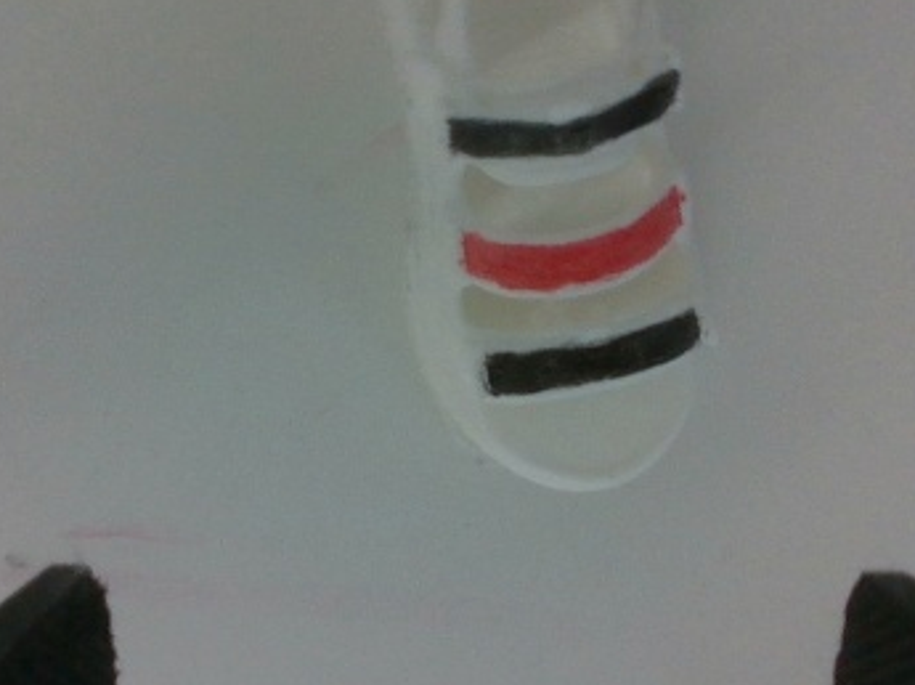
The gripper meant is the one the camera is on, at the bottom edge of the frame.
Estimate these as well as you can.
Query: left/right distance from the fingertips to the shoe at (560, 258)
Report lengths in inches.
Result: Around 0.9 inches right.
